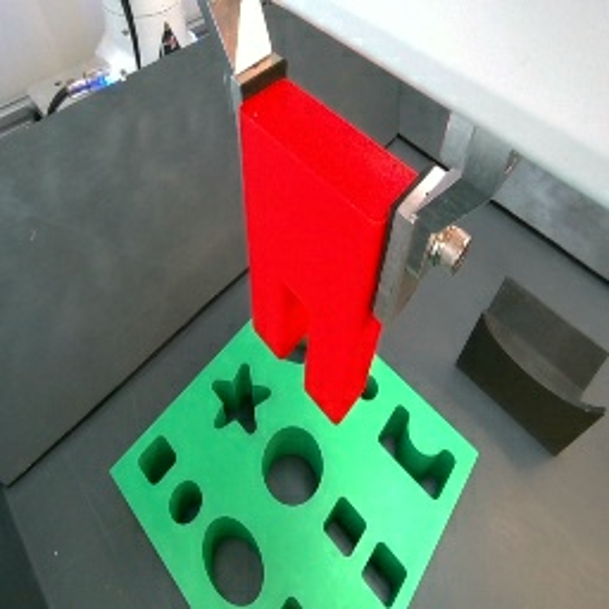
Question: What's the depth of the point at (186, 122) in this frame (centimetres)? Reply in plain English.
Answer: The range from the camera to the point at (186, 122) is 42.4 centimeters.

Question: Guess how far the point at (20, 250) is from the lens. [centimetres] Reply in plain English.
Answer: In camera coordinates, the point at (20, 250) has a depth of 34.0 centimeters.

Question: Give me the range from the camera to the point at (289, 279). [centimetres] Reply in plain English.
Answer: The distance between the lens and the point at (289, 279) is 16.0 centimeters.

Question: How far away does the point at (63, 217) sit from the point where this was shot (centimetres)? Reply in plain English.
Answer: Along the camera's viewing axis, the point at (63, 217) is 36.0 centimeters out.

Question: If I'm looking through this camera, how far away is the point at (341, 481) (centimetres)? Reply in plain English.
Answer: The estimated depth of the point at (341, 481) from the camera is 31.5 centimeters.

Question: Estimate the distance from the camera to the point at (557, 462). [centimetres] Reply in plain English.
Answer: The image puts the point at (557, 462) at a depth of 37.7 centimeters.

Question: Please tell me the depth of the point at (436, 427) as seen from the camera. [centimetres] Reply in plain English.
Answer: The image puts the point at (436, 427) at a depth of 34.1 centimeters.

